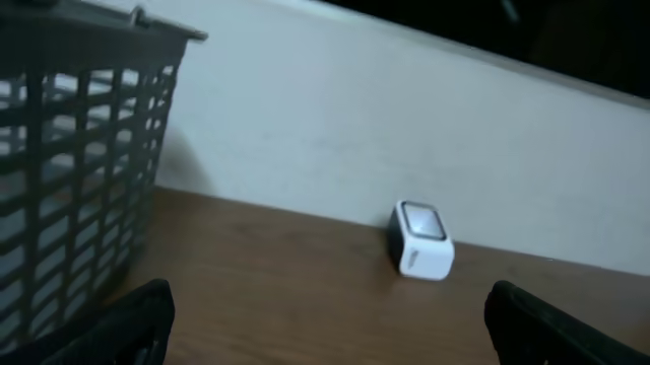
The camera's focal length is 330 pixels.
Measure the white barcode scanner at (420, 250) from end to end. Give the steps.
Real span ≈ 13.0 cm
Edges: (420, 203), (420, 278)
Span in pixels = 278 - 203 = 75 px
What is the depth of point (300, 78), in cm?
55.1
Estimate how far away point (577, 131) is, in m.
0.647
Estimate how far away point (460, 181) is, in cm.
65.7
